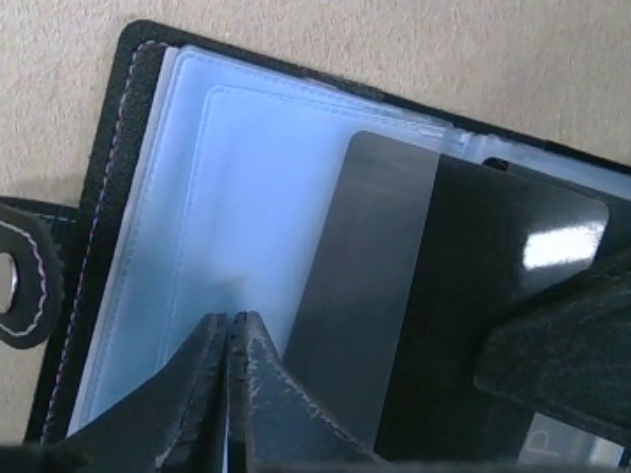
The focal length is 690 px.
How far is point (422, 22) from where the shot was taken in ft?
0.513

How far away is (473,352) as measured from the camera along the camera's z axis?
0.547 ft

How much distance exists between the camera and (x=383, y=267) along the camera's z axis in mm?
158

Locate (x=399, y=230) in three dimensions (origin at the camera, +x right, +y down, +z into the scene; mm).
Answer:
(19, -1, 157)

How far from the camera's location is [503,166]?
0.161m

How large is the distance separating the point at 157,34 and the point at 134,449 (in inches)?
3.55

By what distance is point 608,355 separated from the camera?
13.0cm

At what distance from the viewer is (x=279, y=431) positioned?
84 mm

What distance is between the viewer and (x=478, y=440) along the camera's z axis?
17.1 cm

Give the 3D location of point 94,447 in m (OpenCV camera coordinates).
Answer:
(-0.025, 0.024, 0.076)

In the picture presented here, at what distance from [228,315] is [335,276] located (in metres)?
0.025

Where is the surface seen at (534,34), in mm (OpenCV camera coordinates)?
(52, -48, 165)

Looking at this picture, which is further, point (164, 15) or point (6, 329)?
point (164, 15)

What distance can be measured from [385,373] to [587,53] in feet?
0.302

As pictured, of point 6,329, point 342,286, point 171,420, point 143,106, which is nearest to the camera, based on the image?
point 171,420

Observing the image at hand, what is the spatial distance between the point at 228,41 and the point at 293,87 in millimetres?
18

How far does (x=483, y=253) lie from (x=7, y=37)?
0.114 metres

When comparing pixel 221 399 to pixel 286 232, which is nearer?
pixel 221 399

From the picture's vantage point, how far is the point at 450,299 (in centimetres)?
16.3

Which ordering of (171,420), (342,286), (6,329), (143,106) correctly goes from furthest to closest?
(342,286) → (143,106) → (6,329) → (171,420)

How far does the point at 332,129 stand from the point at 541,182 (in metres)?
0.052

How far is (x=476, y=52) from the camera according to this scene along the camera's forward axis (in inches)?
6.38

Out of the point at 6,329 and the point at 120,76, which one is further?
the point at 120,76
